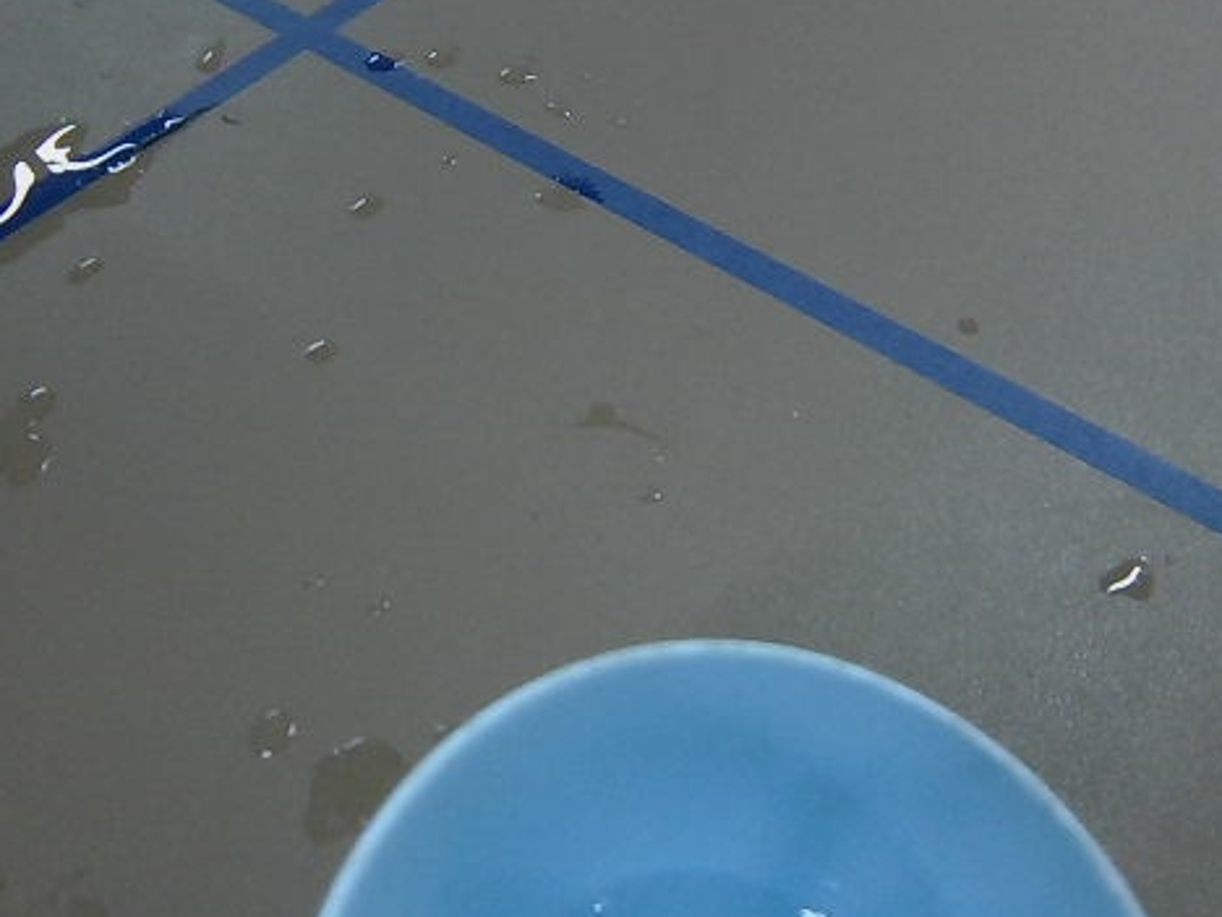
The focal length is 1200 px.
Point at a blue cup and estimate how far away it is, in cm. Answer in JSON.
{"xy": [695, 855], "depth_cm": 16.1}
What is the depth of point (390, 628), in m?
0.218
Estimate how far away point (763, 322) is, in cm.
26.3
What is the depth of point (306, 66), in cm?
31.6
